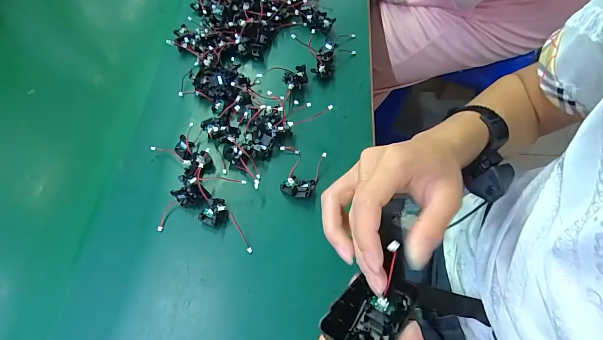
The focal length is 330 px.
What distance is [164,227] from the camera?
1.132 ft

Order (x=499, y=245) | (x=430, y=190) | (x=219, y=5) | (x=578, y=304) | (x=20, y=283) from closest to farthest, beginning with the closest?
(x=430, y=190) < (x=578, y=304) < (x=20, y=283) < (x=499, y=245) < (x=219, y=5)

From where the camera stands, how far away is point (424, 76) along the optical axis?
0.713 metres

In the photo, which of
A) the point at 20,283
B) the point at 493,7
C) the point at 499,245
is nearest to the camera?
the point at 20,283

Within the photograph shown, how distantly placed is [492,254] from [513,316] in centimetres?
7.0

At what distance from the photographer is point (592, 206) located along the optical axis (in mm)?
272

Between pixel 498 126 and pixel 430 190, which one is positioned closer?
pixel 430 190

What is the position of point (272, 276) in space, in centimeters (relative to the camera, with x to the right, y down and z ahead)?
(-2.9, 10.6, 32.8)

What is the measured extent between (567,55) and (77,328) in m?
0.516

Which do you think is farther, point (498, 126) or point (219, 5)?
point (219, 5)

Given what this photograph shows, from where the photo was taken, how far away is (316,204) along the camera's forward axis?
1.199 feet

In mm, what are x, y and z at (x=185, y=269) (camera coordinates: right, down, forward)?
(-116, 100, 327)

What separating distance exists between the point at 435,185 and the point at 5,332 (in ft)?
1.326

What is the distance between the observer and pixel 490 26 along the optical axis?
594 millimetres

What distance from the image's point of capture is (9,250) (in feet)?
1.149

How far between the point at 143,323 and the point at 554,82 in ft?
1.486

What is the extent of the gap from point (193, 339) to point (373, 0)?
0.673 metres

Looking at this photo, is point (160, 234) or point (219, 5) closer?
point (160, 234)

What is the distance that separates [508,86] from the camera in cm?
37.3

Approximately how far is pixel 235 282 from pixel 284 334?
0.221ft

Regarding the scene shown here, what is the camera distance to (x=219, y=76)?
0.399 meters

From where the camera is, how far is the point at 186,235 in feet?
1.122

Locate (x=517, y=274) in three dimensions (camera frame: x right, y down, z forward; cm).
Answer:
(22.0, 10.6, 33.3)
